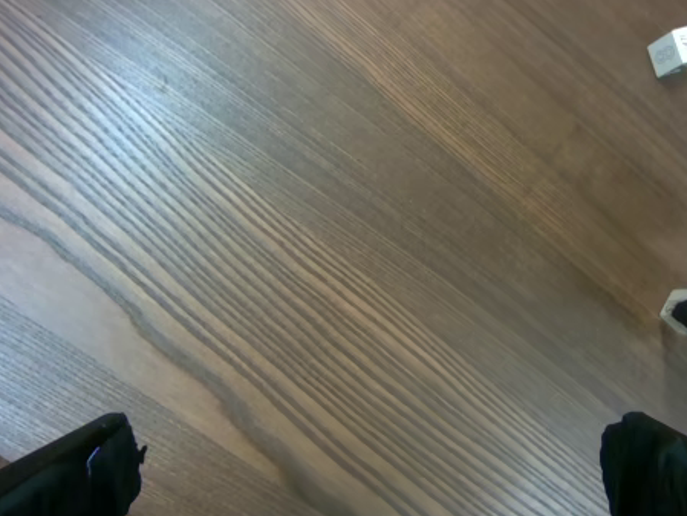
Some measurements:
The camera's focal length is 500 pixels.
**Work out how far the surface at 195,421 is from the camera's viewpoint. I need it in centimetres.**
33.0 cm

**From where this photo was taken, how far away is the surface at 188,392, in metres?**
0.331 m

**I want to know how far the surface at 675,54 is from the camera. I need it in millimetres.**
412 mm

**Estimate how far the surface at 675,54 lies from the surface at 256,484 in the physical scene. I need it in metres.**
0.484 m

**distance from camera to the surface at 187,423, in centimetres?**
32.9 cm

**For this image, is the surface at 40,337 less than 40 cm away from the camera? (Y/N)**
Y

